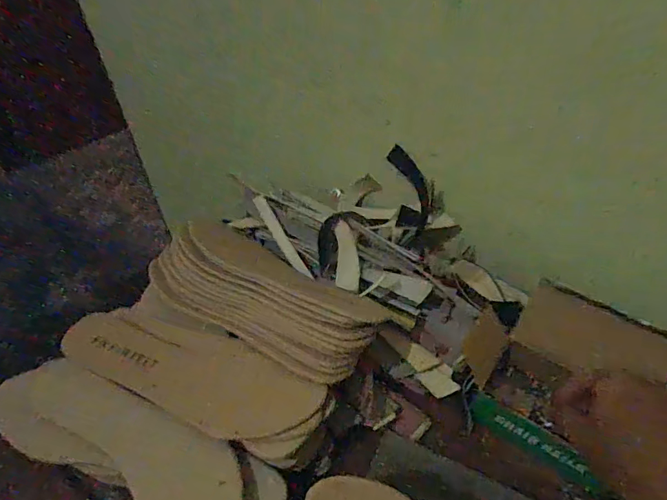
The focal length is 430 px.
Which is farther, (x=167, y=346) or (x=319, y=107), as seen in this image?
(x=319, y=107)

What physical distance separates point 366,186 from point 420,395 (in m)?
0.269

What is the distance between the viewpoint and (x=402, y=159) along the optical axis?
462 millimetres

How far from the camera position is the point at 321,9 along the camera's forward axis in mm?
488

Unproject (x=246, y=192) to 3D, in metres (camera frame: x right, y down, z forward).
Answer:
(-0.096, -0.064, 0.480)

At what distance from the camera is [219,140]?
45.4 cm

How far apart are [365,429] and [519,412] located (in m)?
0.138

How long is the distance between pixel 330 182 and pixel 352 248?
0.408ft

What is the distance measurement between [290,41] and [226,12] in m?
0.080

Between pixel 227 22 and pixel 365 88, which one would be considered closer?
pixel 227 22

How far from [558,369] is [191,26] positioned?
0.461m

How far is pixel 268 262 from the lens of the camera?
1.483ft

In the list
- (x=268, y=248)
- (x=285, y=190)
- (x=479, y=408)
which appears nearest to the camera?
(x=479, y=408)

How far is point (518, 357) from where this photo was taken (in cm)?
41.5

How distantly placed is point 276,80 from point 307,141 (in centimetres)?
7.6

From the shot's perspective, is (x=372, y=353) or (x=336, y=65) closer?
(x=372, y=353)

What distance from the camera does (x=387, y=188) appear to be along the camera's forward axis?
0.563 m

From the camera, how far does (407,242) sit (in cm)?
47.1

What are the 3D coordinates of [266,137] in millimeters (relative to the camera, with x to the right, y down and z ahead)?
(-77, -127, 494)

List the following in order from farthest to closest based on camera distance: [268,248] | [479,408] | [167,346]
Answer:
[268,248]
[479,408]
[167,346]

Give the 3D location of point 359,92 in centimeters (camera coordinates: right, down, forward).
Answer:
(3.1, -19.1, 53.7)

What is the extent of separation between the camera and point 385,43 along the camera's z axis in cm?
52.6

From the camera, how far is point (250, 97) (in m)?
0.474
